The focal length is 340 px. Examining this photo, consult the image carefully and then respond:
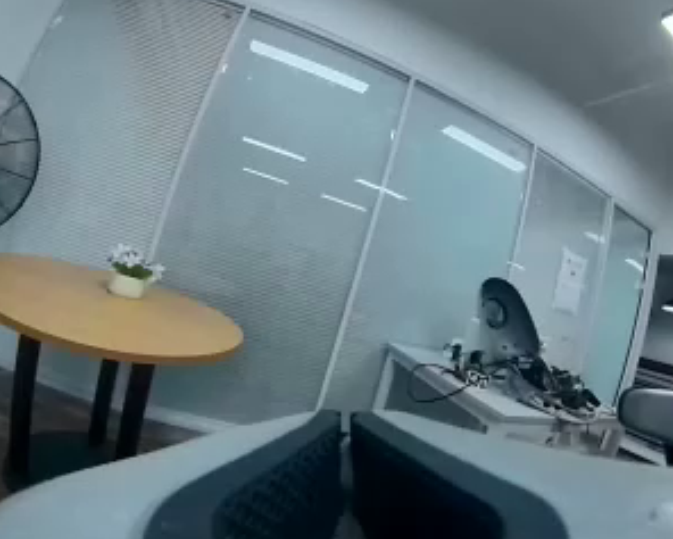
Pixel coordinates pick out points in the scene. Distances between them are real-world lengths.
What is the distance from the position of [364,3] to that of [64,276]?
2276 mm

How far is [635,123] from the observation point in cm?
269.2

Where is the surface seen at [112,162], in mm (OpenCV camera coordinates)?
(-1170, -542, 1551)

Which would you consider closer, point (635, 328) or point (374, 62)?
point (374, 62)

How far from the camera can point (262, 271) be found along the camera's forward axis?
181.6cm

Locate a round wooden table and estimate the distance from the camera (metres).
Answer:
(98, 303), 0.976 metres

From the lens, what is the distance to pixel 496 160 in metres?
2.193

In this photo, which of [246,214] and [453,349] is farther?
[453,349]

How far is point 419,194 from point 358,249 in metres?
0.526

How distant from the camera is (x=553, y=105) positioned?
2342 millimetres

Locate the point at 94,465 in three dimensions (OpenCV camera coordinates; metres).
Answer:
(-1.001, 0.827, 1.161)

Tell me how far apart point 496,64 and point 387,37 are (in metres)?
0.909

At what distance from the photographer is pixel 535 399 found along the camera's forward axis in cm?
124.2

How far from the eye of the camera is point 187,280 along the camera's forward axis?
67.42 inches

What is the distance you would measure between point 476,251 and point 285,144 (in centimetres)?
140.1

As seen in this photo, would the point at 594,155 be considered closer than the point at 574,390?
No

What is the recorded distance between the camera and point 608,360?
2762mm

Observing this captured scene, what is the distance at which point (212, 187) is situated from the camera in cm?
170.9
